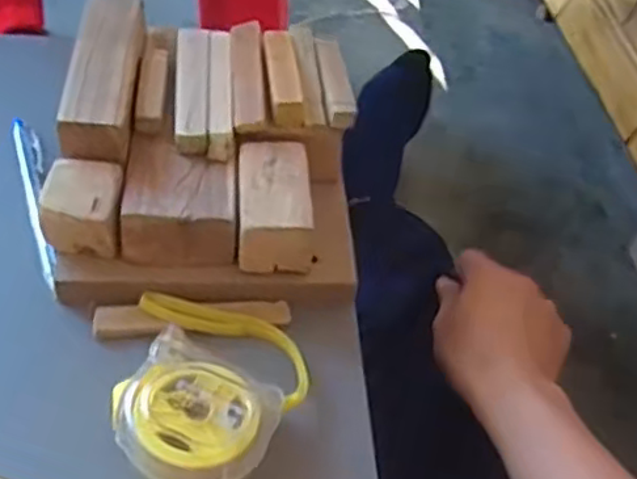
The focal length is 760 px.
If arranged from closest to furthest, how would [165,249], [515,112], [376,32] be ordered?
[165,249] → [515,112] → [376,32]

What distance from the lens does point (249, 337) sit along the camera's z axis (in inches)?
15.64

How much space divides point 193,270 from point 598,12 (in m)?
0.521

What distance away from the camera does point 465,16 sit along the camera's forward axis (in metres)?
1.167

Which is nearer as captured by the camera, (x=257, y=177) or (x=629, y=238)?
(x=257, y=177)

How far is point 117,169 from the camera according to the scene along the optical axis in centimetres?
39.8

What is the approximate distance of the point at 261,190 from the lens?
39.5cm

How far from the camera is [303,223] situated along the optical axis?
0.388 metres

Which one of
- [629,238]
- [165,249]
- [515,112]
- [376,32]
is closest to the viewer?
[165,249]

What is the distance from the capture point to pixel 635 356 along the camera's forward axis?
2.400 ft

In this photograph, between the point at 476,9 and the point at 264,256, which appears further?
the point at 476,9

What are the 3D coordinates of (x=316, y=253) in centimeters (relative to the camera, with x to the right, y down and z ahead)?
(-0.1, 0.8, 41.7)

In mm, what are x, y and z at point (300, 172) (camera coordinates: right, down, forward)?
(-10, -36, 409)

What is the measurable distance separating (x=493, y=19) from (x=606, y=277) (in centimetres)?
53.5

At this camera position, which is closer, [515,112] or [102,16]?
[102,16]

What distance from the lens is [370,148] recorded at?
0.777 meters

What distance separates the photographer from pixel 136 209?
15.06 inches

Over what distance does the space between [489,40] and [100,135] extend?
0.842m

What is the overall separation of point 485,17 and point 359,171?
541 millimetres

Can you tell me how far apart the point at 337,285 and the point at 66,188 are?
0.150 meters

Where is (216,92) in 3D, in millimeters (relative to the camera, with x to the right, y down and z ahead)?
(-58, -83, 432)

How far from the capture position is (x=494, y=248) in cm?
82.1
